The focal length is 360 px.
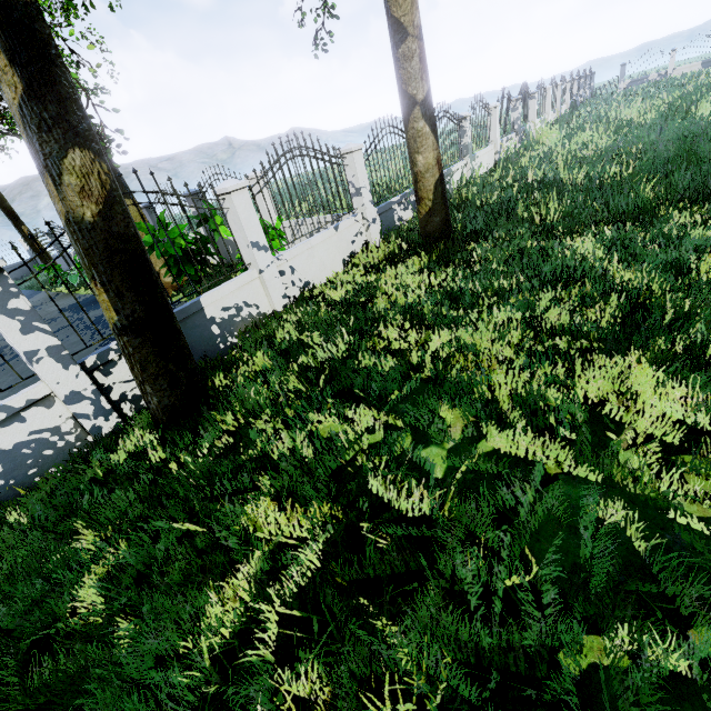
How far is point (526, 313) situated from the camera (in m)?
4.33

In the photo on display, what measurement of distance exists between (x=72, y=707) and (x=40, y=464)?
3.00 metres

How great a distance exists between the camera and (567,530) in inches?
98.0

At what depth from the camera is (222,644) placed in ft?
7.10

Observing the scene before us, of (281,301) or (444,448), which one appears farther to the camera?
(281,301)

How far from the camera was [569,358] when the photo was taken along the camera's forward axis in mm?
3590

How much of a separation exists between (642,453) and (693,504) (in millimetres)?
410

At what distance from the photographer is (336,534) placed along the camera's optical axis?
2.54 m

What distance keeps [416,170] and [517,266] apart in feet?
8.29

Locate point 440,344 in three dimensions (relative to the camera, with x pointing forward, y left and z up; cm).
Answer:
(389, -93, 12)

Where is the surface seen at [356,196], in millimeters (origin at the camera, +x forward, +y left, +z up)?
(8070, -13, 3619)

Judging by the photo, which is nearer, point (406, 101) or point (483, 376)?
point (483, 376)

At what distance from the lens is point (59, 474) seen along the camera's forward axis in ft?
14.1

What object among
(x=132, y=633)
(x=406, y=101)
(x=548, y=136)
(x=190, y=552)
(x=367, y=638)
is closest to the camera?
(x=367, y=638)

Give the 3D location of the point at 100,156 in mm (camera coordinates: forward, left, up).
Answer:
(3174, 2276, 1780)

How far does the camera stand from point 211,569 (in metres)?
2.65

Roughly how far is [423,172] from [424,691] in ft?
21.9

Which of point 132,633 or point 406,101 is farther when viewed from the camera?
point 406,101

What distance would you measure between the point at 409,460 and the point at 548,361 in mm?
1612

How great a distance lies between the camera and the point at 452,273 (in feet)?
19.2

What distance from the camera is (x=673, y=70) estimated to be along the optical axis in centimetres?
2898

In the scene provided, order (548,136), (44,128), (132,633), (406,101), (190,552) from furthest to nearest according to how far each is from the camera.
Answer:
(548,136) > (406,101) > (44,128) > (190,552) > (132,633)

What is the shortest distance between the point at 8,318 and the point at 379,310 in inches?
166
